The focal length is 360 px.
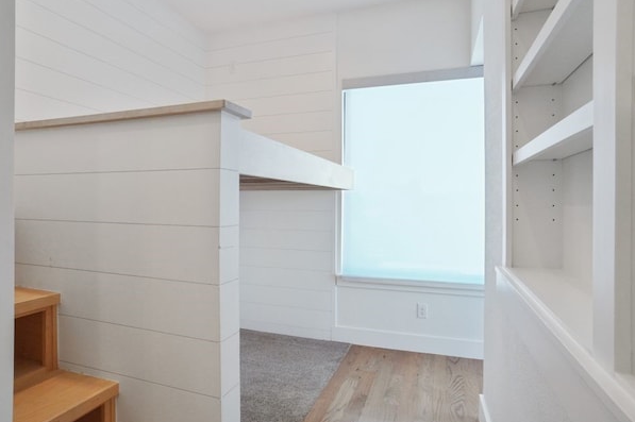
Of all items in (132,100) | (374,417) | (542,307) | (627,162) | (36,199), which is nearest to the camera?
(627,162)

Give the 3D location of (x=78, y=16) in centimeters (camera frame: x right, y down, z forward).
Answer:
(-145, -118, 212)

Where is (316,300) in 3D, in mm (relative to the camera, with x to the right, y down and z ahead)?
(-10, 728, 2923)

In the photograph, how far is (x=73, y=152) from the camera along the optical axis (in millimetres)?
1371

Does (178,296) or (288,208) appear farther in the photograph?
(288,208)

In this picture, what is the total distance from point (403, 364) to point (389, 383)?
0.31 meters

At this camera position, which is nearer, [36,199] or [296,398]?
[36,199]

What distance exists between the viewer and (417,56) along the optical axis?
2.66 meters

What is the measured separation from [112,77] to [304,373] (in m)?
2.33

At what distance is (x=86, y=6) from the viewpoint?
2169mm

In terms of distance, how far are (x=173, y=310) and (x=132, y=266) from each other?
0.78ft

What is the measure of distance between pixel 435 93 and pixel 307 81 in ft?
3.35

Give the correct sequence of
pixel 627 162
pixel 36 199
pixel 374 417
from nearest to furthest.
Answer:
pixel 627 162, pixel 36 199, pixel 374 417

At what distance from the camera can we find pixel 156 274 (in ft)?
4.11

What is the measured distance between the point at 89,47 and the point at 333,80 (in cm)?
169

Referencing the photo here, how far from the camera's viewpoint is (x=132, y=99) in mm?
2514

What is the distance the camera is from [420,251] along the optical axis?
107 inches

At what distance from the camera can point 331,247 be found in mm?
2881

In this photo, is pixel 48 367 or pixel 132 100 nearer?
pixel 48 367

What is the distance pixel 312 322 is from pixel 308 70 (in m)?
2.08

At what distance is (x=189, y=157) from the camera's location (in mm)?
1170

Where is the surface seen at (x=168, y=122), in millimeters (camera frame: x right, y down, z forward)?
(-506, -300, 1201)

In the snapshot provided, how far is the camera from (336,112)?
286 centimetres
